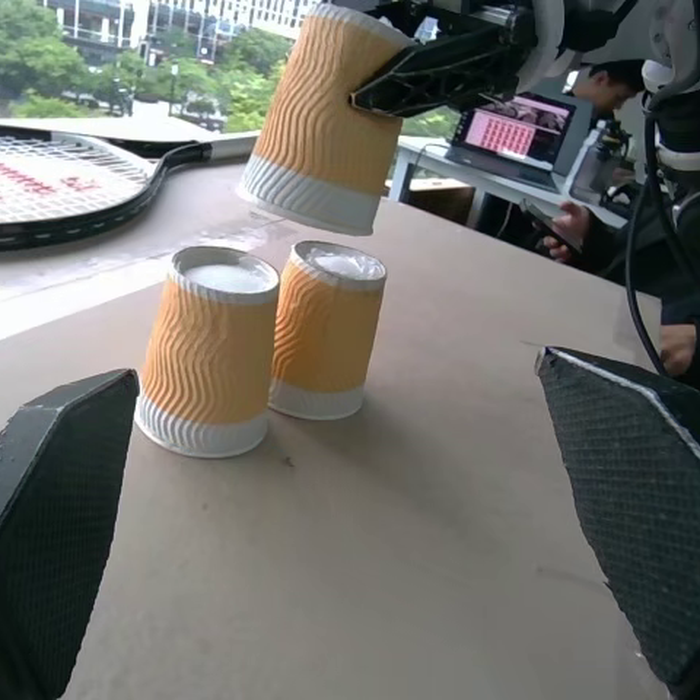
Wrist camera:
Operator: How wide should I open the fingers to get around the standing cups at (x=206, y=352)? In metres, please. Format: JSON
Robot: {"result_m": 0.059}
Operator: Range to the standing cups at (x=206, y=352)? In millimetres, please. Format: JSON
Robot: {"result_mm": 256}
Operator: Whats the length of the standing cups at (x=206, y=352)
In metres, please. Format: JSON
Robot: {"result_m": 0.102}
